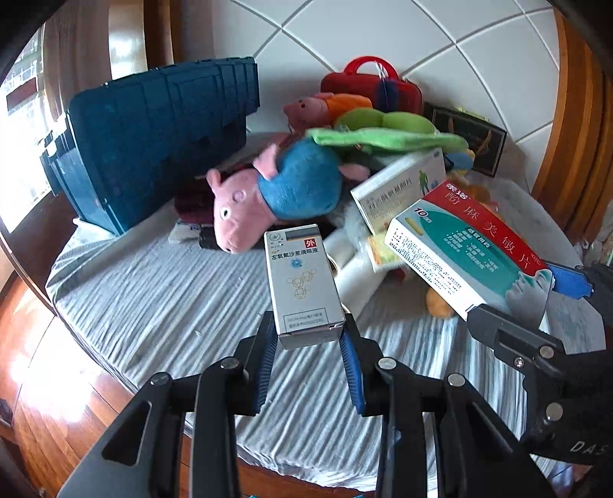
camera depth of the dark blue crate located at (153, 141) = 31 cm
d(the dark blue crate located at (153, 141), the striped cloth located at (172, 298)) = 28 cm
lens-to-pixel (301, 350) distance = 22 cm
the small grey-white medicine box located at (302, 283) camera range = 11 cm
far object the red bag located at (371, 84) vs the striped cloth located at (172, 298) = The red bag
